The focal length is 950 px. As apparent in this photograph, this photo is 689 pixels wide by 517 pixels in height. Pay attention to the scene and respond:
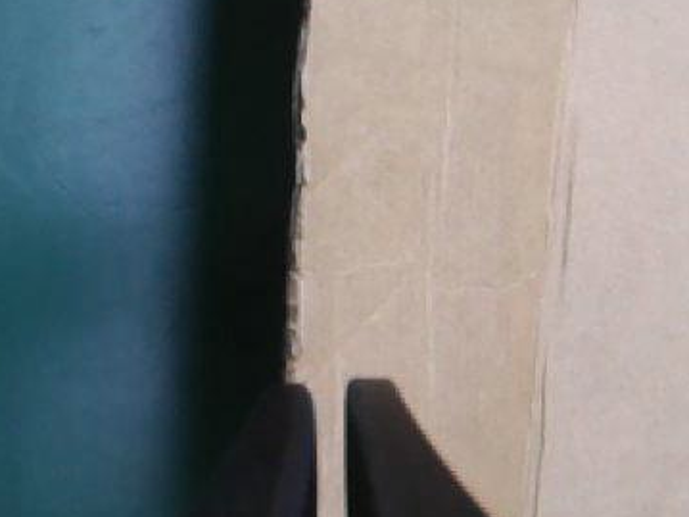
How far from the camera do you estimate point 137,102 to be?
205 millimetres

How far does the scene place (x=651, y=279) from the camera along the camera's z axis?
25.8 centimetres

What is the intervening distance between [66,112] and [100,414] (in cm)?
6.7

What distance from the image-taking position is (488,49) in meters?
0.230

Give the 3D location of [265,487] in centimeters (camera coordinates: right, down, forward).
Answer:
(-0.7, 2.2, 9.1)

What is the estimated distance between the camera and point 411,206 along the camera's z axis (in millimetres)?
229

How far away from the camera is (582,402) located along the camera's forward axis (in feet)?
0.842

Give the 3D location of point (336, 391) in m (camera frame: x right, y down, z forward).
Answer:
(-0.002, 0.031, 0.228)

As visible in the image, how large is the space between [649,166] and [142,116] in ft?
0.437

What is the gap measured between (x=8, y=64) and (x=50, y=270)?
0.146 ft

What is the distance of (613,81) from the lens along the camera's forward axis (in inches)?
9.60

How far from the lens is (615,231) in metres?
0.252

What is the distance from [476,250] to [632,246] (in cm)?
4.6

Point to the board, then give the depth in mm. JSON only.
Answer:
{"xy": [444, 173], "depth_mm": 231}

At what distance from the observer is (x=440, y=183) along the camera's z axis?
9.09 inches
